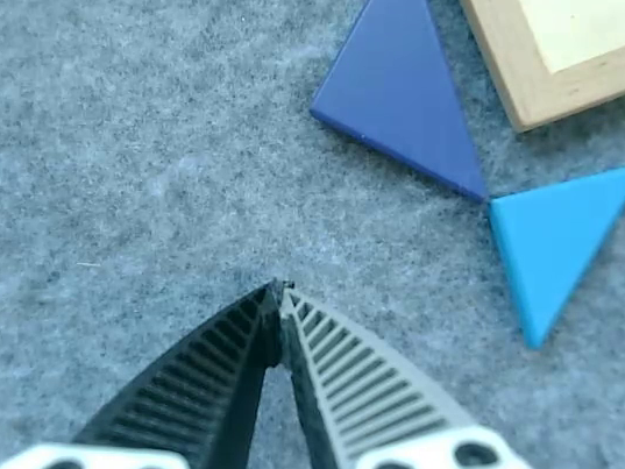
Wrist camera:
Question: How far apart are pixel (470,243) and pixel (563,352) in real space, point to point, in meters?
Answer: About 0.03 meters

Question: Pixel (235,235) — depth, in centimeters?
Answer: About 14 centimeters

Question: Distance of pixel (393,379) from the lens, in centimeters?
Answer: About 9 centimeters

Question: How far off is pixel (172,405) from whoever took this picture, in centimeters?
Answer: About 9 centimeters

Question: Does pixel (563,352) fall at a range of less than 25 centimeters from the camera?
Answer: Yes

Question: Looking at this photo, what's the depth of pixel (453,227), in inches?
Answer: About 5 inches

